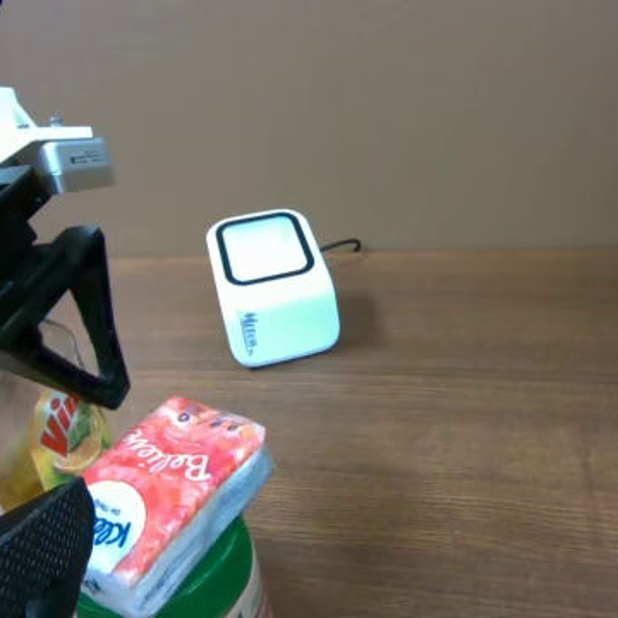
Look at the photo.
If the image were displayed upside down on a monitor, which of the bottle at (36, 435) or the green-lidded jar would a viewer see further up the screen?
A) the green-lidded jar
B) the bottle
A

An arm moving in from the image's left side grabs the first object it reaches horizontally. Which is it, the white cube scanner or the bottle at (36, 435)?
A) the bottle
B) the white cube scanner
A

Switching sharp focus from the white cube scanner to the green-lidded jar, should the focus distance move nearer or farther?
A) nearer
B) farther
A

Would the green-lidded jar need a longer hook than the white cube scanner to pull it in to the camera?
A) yes
B) no
B

If fog creeps into the image from the bottom edge, which of the green-lidded jar or the bottle at (36, 435) is swallowed first?
A) the green-lidded jar
B) the bottle
A

Which image half, left or right, should the arm drop a lid in so it shares a side with the bottle at (36, 435)?
A) left
B) right
A

